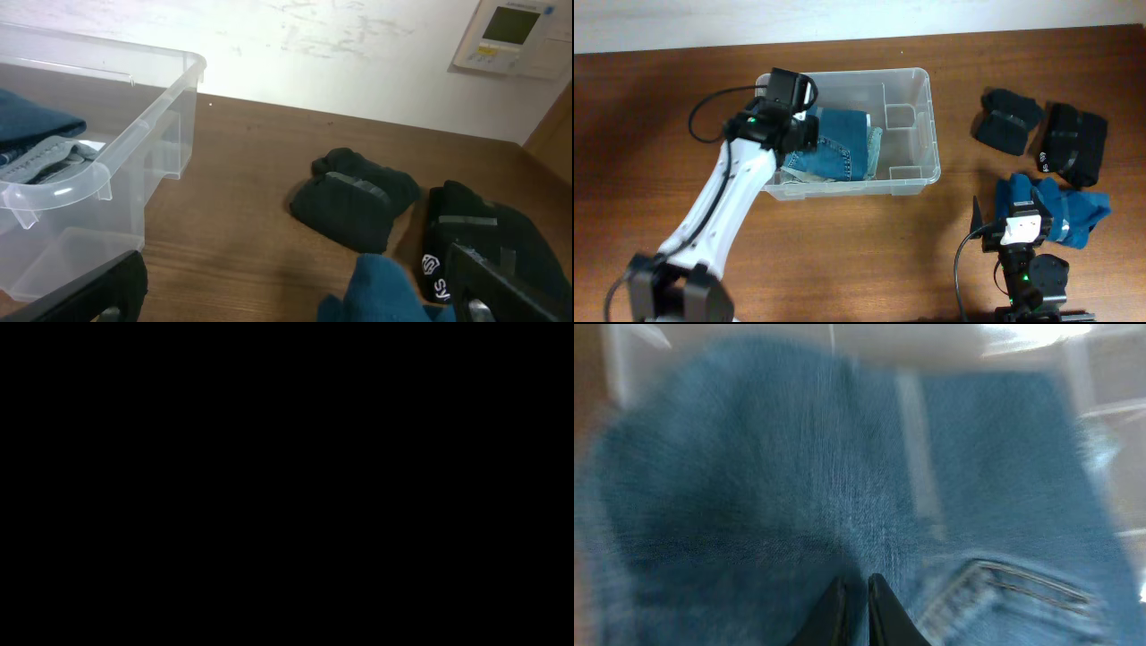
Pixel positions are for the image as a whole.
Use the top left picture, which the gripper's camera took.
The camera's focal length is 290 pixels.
Lining the jaws up with the blue garment at (384,291) requires a translation of 5.6 cm to the right and 6.0 cm down.
Along the gripper's pointing direction, the blue garment at (384,291) lies ahead of the fingertips by 4.3 cm.
